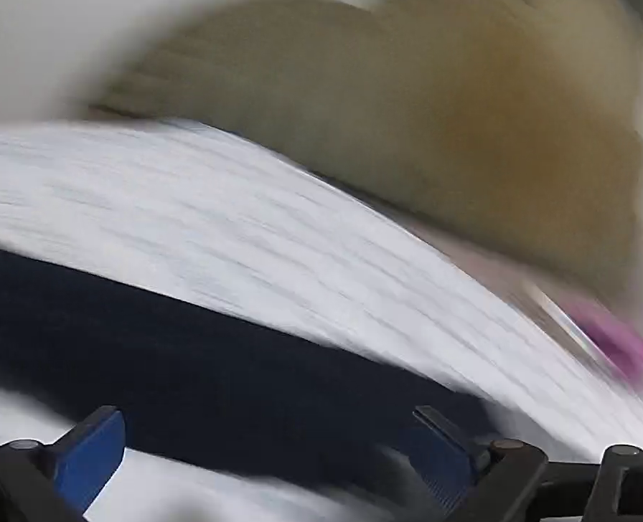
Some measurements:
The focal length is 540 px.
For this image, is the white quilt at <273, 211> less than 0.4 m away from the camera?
nope

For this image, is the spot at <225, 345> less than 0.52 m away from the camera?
yep

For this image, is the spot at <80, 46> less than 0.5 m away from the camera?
nope

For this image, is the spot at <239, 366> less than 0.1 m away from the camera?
nope

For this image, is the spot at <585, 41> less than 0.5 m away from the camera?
nope

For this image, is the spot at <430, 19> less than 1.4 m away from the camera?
yep

